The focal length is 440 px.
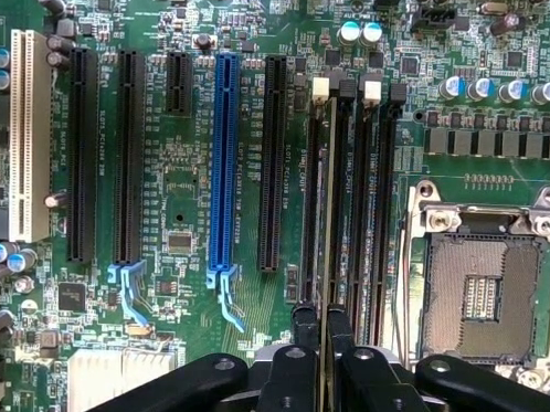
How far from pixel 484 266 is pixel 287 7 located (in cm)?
14.3

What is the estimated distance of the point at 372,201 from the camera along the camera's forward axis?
0.190 m

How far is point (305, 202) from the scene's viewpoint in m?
0.191

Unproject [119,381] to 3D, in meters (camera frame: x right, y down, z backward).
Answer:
(-0.068, 0.077, -0.193)

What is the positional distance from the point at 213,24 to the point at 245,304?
12.4 cm

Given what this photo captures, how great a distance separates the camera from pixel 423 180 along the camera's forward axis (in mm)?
190

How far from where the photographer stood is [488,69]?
7.31 inches

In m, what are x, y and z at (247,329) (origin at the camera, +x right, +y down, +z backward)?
(-0.012, 0.056, -0.198)

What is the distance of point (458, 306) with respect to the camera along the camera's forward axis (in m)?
0.194

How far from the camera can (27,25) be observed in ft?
0.606

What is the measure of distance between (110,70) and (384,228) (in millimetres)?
138

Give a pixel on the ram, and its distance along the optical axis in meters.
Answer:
(324, 207), 0.190 meters

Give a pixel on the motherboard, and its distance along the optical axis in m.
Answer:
(181, 196), 0.192 m

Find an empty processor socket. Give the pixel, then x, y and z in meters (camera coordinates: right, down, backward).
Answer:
(479, 289), at (0.092, 0.037, -0.193)

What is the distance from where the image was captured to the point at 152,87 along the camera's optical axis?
187 mm

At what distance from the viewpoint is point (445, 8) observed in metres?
0.175

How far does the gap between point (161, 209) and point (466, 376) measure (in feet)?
0.452
